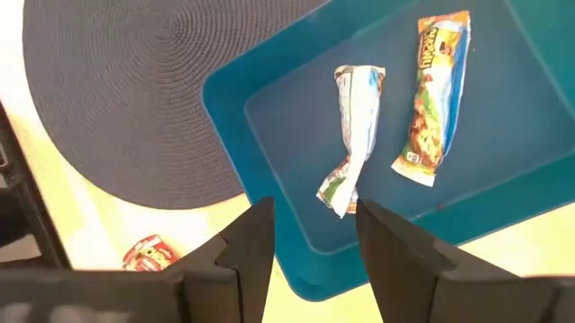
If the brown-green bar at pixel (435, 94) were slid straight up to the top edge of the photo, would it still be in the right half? yes
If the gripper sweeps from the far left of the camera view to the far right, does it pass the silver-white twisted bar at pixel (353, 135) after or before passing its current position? after
